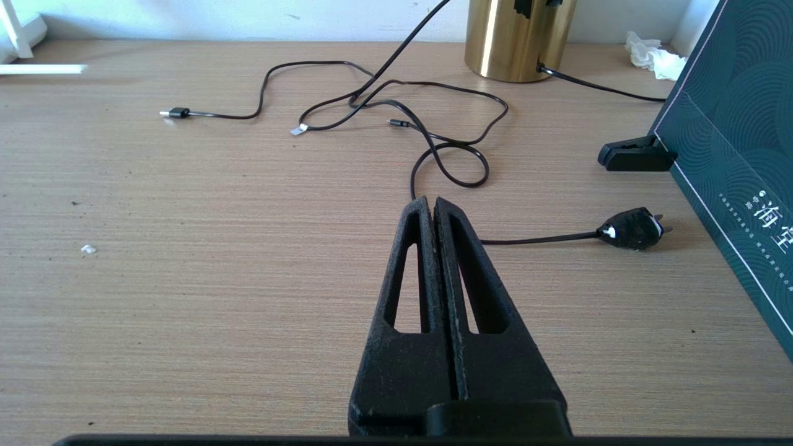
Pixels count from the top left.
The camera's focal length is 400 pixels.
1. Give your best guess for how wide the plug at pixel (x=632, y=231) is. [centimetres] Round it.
3 centimetres
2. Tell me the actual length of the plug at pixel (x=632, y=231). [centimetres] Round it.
4 centimetres
